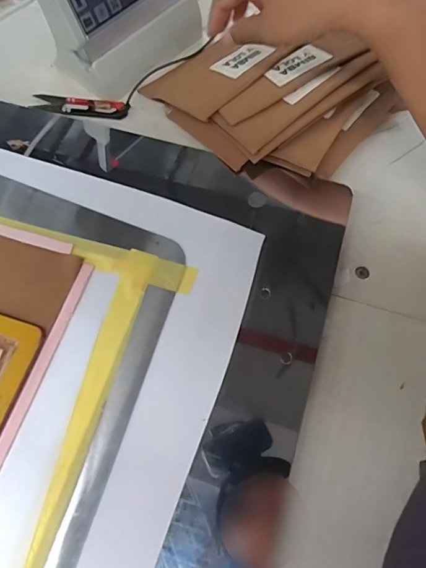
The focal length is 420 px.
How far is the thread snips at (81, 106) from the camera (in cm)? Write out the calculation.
Edges: (36, 105), (127, 114)
Physical size ≈ 9.7 cm
Size in pixels = √((127 − 36)² + (114 − 105)²) = 91 px
Distance from the camera = focal length × physical size / size in pixels = 420 × 9.7 / 91 = 44.8 cm
